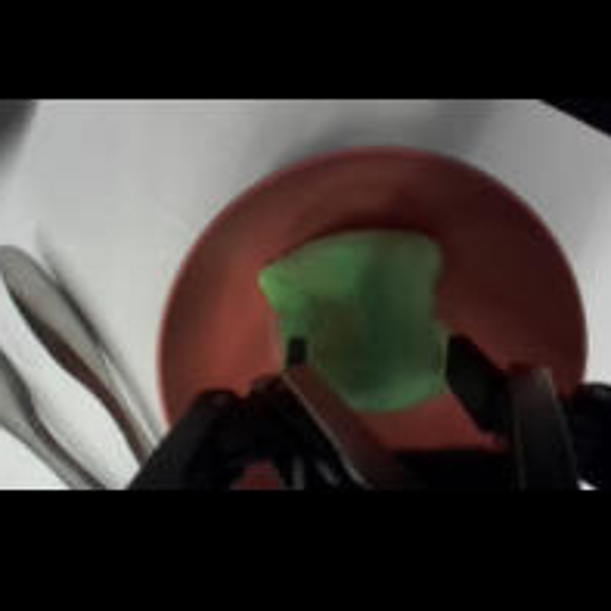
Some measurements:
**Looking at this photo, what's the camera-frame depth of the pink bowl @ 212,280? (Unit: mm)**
approximately 161 millimetres

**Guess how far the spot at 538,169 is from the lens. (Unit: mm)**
approximately 197 millimetres

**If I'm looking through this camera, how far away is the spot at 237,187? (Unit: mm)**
approximately 193 millimetres

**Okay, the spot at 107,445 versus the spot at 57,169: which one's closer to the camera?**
the spot at 57,169

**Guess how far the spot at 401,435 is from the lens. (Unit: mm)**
approximately 211 millimetres

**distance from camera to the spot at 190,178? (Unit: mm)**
approximately 191 millimetres

